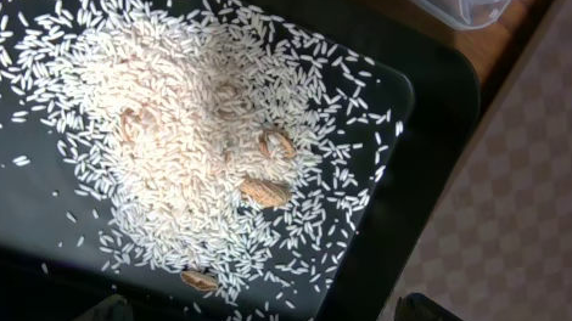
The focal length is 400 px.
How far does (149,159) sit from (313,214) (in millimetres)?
91

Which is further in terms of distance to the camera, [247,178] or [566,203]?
[566,203]

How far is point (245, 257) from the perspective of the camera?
0.214 m

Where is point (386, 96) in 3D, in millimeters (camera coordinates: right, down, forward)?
(52, -33, 211)

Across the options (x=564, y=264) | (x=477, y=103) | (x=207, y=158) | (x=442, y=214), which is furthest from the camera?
(x=564, y=264)

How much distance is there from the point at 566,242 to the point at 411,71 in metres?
0.150

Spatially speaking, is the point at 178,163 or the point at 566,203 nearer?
the point at 178,163

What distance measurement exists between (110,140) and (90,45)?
0.145ft

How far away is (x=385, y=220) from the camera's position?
21.4cm

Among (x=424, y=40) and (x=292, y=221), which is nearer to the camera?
(x=424, y=40)

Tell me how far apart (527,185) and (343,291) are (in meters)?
0.123

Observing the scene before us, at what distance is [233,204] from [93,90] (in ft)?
0.287

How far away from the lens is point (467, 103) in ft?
0.590

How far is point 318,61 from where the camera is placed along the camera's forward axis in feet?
0.657

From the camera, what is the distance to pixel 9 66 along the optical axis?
0.174m

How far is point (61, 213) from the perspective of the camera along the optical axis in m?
0.191

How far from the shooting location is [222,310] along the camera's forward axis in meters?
0.218

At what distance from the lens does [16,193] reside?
0.607 feet

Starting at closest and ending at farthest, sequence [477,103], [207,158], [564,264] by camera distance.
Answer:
1. [477,103]
2. [207,158]
3. [564,264]

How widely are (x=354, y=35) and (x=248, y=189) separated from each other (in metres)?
0.091

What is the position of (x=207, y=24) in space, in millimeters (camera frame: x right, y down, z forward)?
(-37, -64, 186)

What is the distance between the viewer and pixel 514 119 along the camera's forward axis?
0.225 meters

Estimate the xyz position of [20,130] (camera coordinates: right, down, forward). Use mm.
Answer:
(-126, -14, 180)
